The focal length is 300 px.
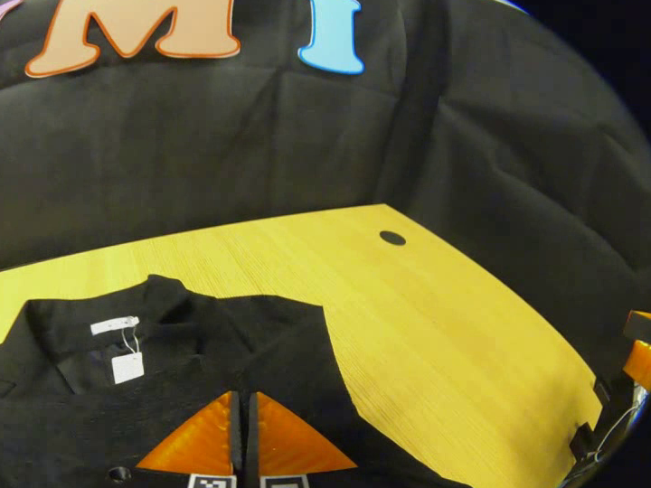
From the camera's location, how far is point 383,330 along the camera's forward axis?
1.010 ft

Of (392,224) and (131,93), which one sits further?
(392,224)

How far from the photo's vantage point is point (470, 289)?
0.44m

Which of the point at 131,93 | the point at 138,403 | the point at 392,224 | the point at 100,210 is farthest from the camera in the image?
the point at 392,224

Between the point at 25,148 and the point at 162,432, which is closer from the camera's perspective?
the point at 162,432

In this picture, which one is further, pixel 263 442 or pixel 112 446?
pixel 112 446

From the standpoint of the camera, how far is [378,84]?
1.766ft

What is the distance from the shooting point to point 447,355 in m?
0.29

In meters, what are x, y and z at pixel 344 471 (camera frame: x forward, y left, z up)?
(0.062, -0.012, -0.078)

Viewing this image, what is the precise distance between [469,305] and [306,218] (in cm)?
34.3

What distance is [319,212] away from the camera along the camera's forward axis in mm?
589

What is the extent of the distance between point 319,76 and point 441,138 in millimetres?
402

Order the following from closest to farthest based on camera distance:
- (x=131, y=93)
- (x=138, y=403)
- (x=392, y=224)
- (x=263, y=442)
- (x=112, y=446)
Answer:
(x=263, y=442)
(x=112, y=446)
(x=138, y=403)
(x=131, y=93)
(x=392, y=224)

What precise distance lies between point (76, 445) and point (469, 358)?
1.335ft

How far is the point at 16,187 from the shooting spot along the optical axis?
222mm

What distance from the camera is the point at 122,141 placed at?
317mm

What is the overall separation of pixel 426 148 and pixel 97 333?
2.746 feet

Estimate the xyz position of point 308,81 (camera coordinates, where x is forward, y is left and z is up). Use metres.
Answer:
(0.447, 0.007, 0.337)

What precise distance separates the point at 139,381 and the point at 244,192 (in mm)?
396

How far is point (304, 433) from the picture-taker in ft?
0.30

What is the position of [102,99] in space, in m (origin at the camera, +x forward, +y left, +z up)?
(0.263, 0.285, 0.251)

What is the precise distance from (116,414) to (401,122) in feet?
2.59

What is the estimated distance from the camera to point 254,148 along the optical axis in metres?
0.45
